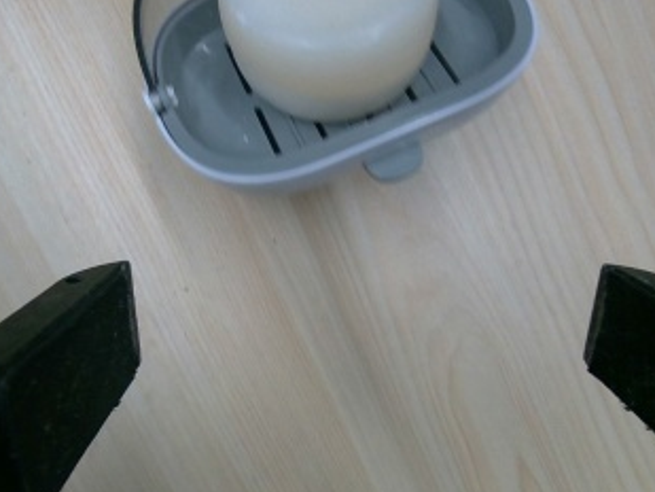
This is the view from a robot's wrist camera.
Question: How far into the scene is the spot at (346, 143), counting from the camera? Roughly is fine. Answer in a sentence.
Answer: The spot at (346, 143) has a depth from the camera of 15 cm.

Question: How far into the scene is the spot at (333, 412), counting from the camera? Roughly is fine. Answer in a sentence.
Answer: The spot at (333, 412) has a depth from the camera of 21 cm.

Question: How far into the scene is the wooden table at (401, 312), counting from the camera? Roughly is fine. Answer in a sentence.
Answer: The wooden table at (401, 312) has a depth from the camera of 21 cm.

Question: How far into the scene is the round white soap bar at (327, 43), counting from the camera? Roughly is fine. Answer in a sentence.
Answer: The round white soap bar at (327, 43) has a depth from the camera of 14 cm.

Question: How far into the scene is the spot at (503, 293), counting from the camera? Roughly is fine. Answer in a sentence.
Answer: The spot at (503, 293) has a depth from the camera of 22 cm.

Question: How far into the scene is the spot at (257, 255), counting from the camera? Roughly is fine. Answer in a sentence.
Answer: The spot at (257, 255) has a depth from the camera of 20 cm.

